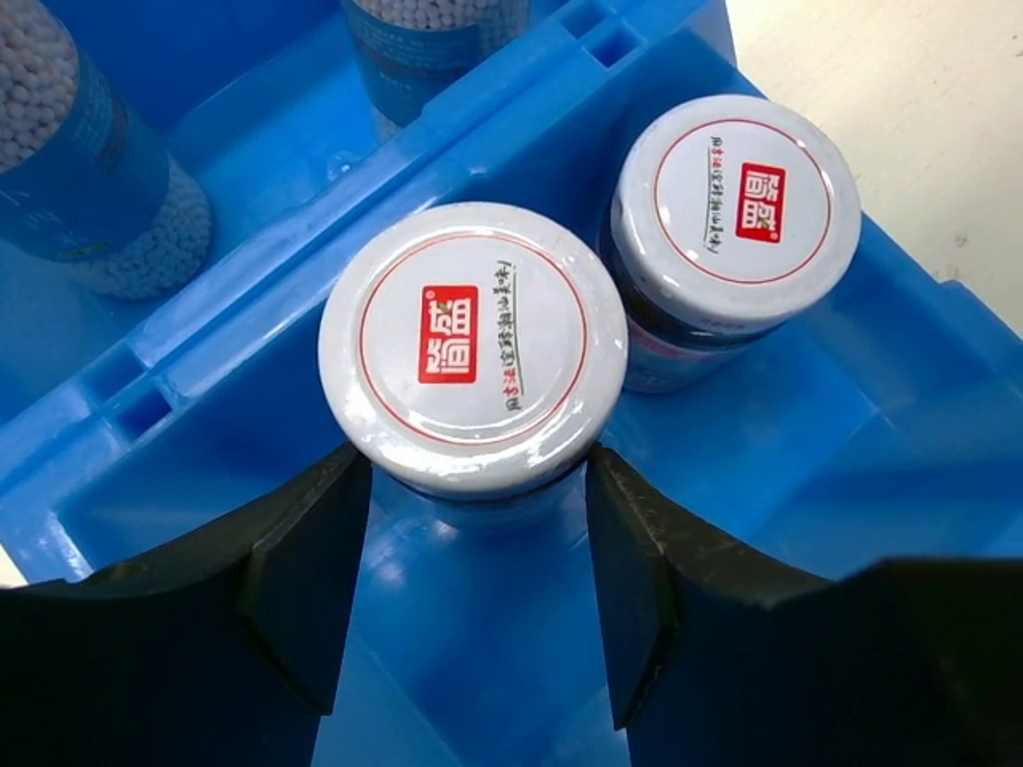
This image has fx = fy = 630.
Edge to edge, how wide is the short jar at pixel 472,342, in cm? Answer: Best guess: 5.5 centimeters.
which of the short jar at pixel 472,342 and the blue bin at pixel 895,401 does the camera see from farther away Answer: That would be the blue bin.
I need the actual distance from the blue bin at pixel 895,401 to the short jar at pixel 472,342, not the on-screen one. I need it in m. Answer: Roughly 0.206 meters in a straight line.
